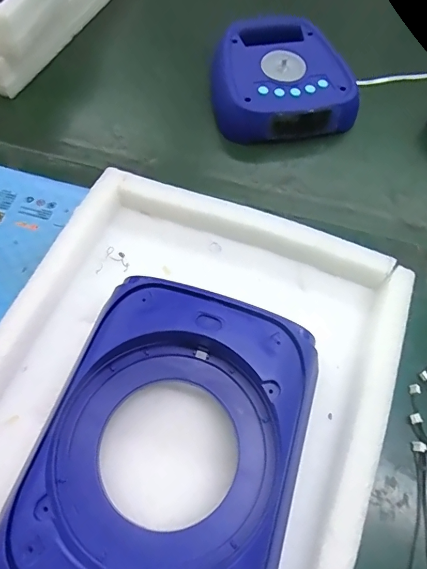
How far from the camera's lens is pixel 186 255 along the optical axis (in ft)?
1.234

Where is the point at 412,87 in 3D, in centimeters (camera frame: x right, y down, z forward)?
(26.3, -26.1, 54.6)

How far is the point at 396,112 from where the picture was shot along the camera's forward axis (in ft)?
1.735

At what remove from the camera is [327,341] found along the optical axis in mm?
349

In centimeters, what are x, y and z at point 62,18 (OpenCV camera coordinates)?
(-18.7, -33.0, 51.3)

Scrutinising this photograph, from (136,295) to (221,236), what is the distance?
0.359ft

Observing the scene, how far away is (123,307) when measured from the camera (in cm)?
30.3

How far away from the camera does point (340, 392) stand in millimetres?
328

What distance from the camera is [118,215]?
386 mm

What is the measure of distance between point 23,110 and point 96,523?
0.475 meters

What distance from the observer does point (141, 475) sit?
29.5 cm

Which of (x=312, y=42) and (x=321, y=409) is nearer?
(x=321, y=409)

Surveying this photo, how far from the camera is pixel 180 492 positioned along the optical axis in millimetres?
292

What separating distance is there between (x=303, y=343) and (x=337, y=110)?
11.80 inches

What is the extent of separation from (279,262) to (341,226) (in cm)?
9.8

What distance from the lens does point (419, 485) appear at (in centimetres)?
31.6

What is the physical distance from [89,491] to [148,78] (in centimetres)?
47.1

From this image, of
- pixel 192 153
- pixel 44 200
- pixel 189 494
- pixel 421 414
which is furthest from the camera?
pixel 192 153

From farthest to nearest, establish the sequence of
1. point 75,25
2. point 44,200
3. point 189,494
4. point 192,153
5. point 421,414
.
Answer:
point 75,25
point 192,153
point 44,200
point 421,414
point 189,494

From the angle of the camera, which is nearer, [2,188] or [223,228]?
[223,228]

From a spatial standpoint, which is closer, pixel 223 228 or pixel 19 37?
pixel 223 228

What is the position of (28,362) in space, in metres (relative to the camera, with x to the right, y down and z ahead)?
(-0.146, 0.062, 0.327)

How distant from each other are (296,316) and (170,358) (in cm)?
12.2
